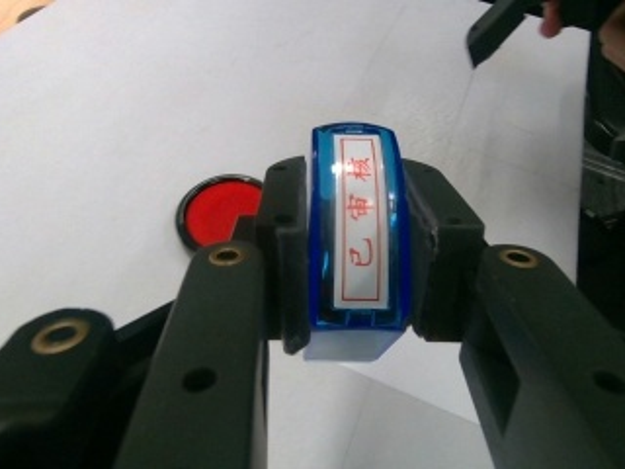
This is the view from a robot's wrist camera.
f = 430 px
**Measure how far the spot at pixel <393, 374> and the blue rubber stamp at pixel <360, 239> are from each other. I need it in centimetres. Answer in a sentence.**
The distance separating the spot at pixel <393, 374> and the blue rubber stamp at pixel <360, 239> is roughly 16.1 centimetres.

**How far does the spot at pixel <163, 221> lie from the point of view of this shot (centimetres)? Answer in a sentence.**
The camera sees the spot at pixel <163, 221> at a depth of 27.7 centimetres.

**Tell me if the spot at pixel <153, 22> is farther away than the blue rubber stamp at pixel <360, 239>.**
yes

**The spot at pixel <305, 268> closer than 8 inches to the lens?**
yes

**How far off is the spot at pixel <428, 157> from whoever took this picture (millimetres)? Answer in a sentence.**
The range from the camera to the spot at pixel <428, 157> is 332 millimetres.

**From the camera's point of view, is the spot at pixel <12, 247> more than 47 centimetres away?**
no

